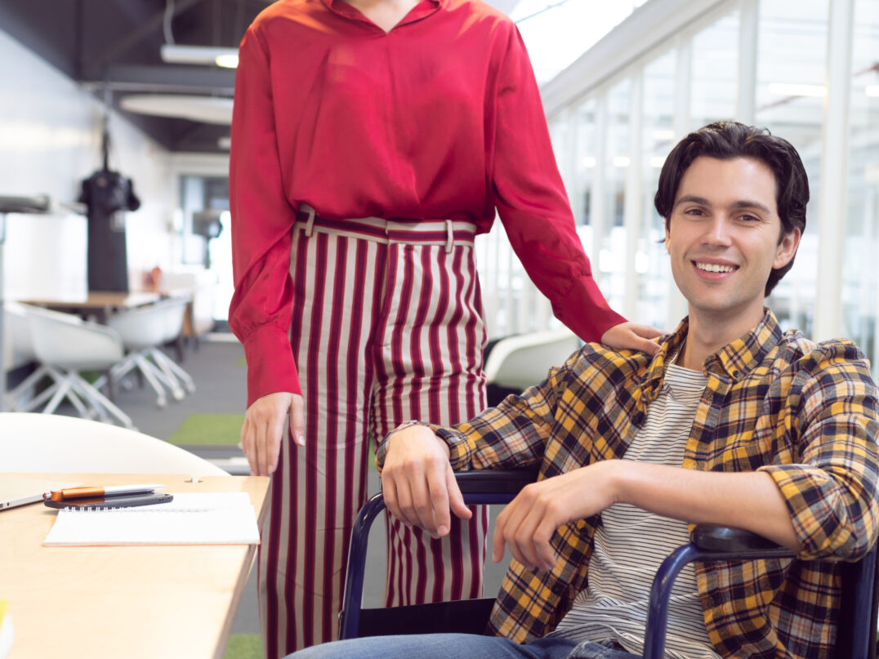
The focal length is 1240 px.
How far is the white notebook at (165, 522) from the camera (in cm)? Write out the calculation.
Edge pixels: (55, 519), (256, 518)
Actual size ~ 21.3 cm
Size in the image = sqrt((256 - 55)**2 + (519 - 518)**2) = 201 px
Distance = focal length * actual size / size in the image = 1240 * 21.3 / 201 = 131.4 cm
